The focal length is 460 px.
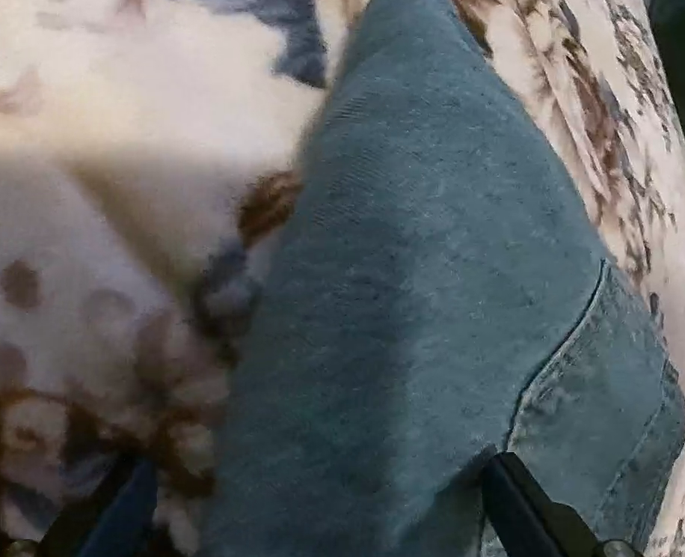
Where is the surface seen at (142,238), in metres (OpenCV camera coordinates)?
(-0.046, -0.010, 0.098)

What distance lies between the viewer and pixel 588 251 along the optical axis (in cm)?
14.6

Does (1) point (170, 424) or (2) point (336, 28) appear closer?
(1) point (170, 424)

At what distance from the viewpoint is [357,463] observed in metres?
0.10

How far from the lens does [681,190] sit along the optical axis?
41.3 centimetres

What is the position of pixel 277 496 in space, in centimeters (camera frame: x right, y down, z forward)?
(-1.5, 5.0, 9.5)

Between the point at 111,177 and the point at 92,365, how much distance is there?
0.04 meters

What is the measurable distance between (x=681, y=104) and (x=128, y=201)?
0.62 metres

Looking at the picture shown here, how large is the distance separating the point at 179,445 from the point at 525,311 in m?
0.10

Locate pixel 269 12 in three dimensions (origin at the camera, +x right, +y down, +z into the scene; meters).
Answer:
(-0.022, -0.084, 0.123)

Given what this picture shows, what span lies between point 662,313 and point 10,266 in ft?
1.37

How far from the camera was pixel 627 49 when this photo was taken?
36.0cm

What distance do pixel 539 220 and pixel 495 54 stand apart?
0.360 feet

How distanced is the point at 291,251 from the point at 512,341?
0.07 meters

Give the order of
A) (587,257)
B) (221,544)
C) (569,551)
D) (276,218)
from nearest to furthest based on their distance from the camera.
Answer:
(569,551) < (221,544) < (276,218) < (587,257)

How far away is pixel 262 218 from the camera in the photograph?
11.6cm

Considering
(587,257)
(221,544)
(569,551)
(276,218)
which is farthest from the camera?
(587,257)

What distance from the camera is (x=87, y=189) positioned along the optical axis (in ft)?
0.30

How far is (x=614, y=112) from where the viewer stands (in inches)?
11.48

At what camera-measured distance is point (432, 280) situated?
11.2 centimetres

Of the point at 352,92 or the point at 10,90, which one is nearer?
the point at 10,90

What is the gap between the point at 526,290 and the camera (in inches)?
5.01

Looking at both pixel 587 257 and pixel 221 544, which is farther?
pixel 587 257
